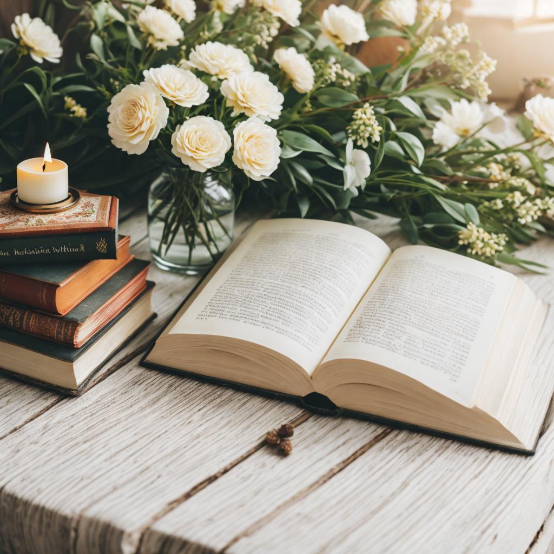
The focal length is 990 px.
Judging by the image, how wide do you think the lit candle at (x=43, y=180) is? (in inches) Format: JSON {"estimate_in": 1.7}
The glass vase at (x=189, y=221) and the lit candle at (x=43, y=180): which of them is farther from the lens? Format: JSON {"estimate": "glass vase"}
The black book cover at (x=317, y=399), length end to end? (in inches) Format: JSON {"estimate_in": 13.0}
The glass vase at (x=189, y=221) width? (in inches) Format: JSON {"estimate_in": 3.3}
